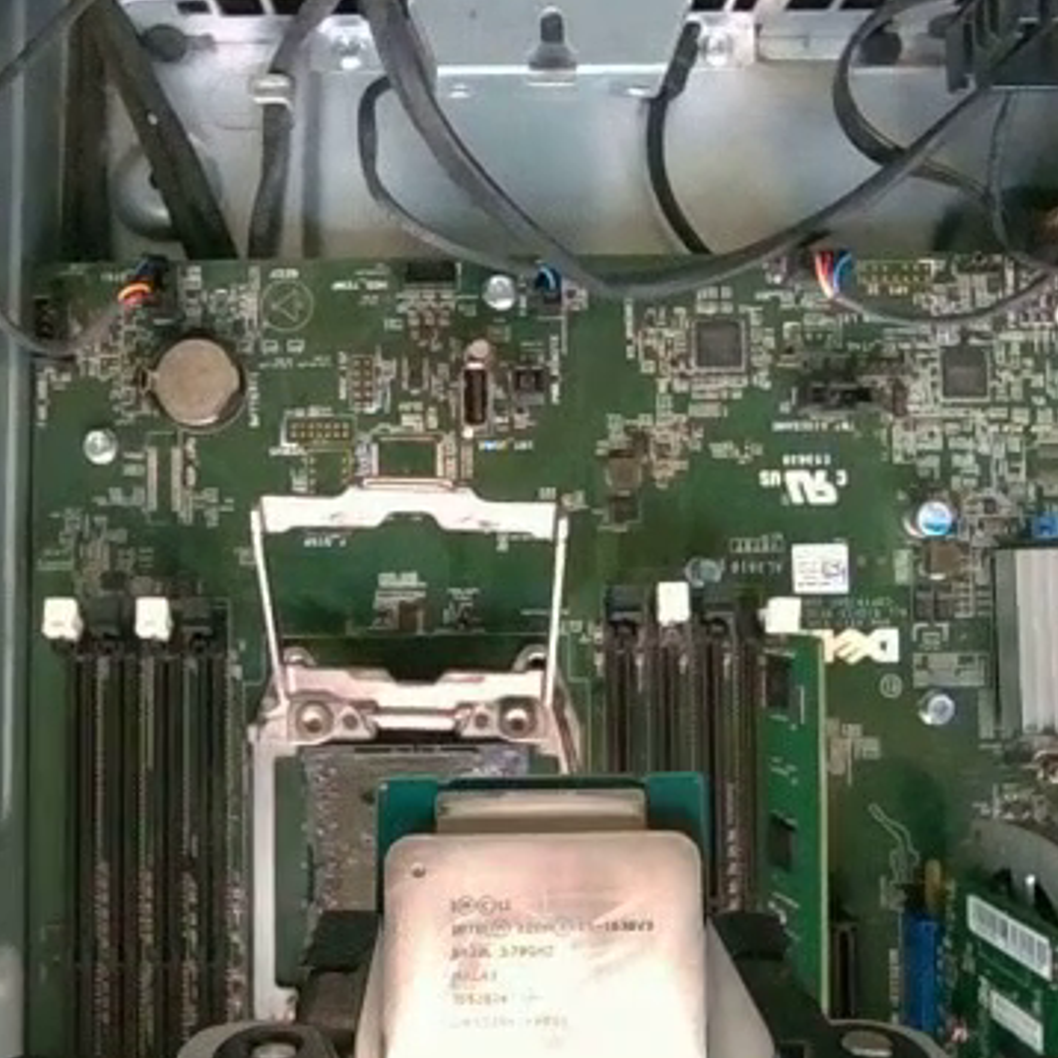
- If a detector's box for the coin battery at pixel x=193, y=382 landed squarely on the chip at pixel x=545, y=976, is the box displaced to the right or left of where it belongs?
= right
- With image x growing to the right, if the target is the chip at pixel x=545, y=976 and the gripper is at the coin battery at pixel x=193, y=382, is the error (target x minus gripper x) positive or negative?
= positive
